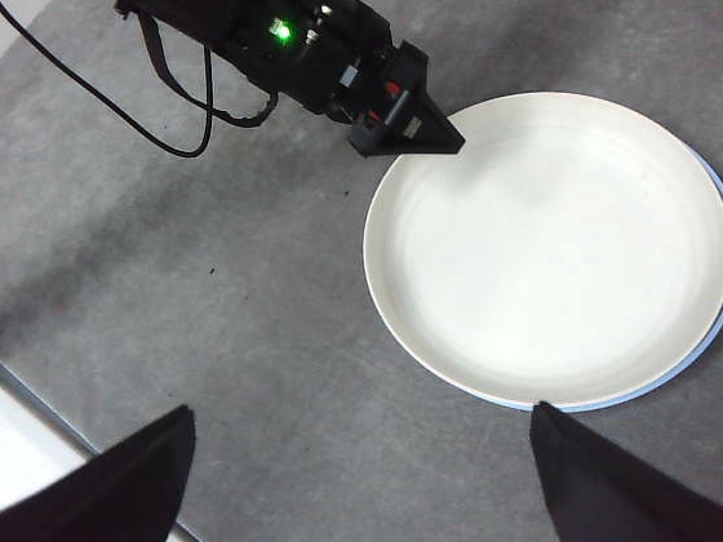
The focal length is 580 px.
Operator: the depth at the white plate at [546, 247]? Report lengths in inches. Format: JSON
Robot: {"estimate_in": 14.4}
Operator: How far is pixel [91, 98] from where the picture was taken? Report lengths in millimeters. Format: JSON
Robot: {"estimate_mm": 615}
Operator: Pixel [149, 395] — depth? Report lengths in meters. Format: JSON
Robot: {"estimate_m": 0.420}
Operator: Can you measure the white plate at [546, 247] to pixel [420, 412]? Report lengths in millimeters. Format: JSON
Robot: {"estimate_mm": 130}
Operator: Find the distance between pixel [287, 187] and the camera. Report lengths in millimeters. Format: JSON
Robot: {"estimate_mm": 464}
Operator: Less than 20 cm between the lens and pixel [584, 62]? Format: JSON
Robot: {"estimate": false}
